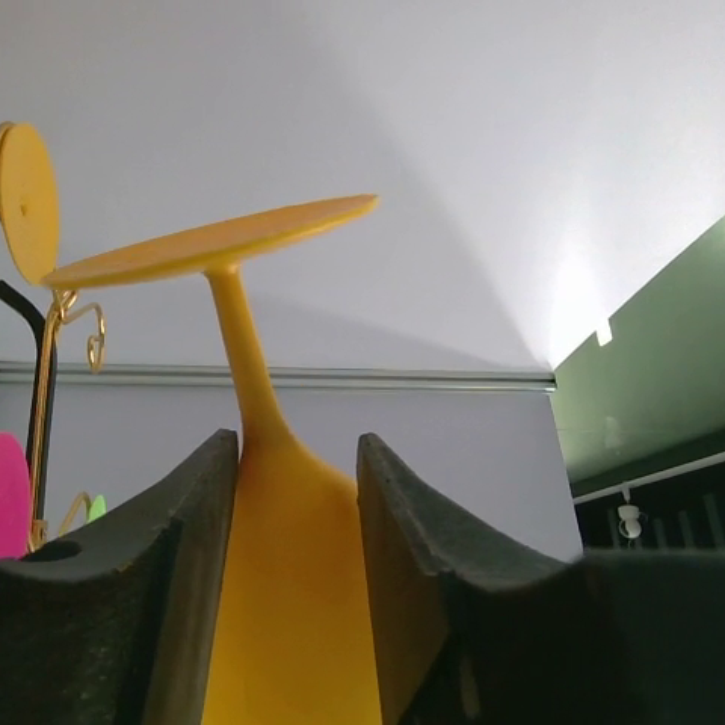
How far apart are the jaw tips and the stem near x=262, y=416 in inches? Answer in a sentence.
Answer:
Measured from the fingertips, the stem near x=262, y=416 is 0.5in away.
